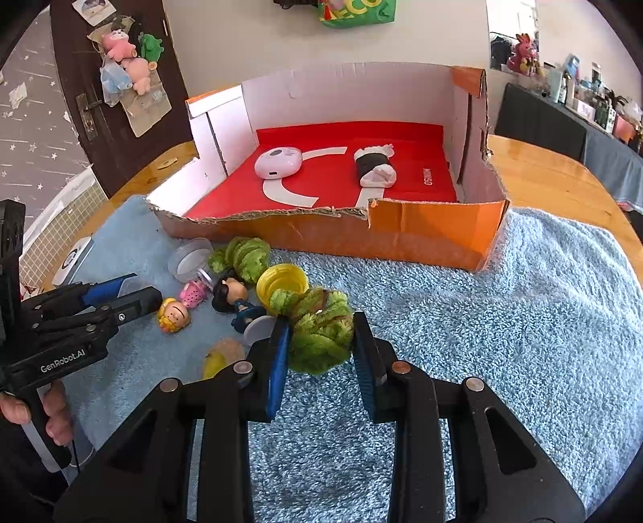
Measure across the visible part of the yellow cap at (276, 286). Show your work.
Real span ≈ 3.1 cm
Edges: (259, 299), (301, 269)
Apparent span = √((301 − 259)² + (299 − 269)²) = 52 px
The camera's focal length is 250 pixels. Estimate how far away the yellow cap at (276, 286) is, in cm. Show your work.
Distance from the camera = focal length × real span ÷ apparent span = 250 × 3.1 ÷ 52 = 14.9 cm
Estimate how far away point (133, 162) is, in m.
0.987
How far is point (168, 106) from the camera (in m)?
1.099
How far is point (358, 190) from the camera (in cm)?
21.3
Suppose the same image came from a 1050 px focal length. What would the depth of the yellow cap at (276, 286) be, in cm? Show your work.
Distance from the camera = focal length × real span ÷ apparent span = 1050 × 3.1 ÷ 52 = 62.6 cm
